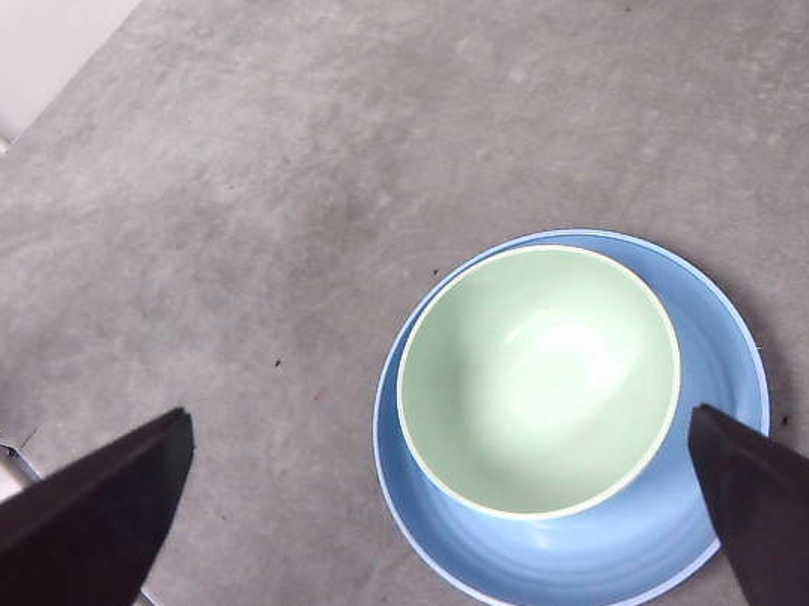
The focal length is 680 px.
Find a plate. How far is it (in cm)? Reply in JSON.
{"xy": [654, 552], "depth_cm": 31.0}
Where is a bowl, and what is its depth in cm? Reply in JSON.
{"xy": [537, 379], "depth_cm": 37.3}
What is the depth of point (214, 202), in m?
0.56
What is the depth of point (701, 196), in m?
0.40
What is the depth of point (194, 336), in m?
0.49
